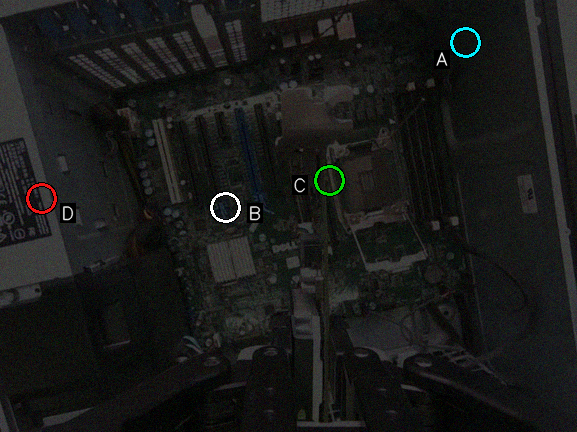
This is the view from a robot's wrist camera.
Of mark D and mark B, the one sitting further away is mark B.
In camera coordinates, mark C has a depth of 373 millimeters.
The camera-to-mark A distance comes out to 309 millimeters.
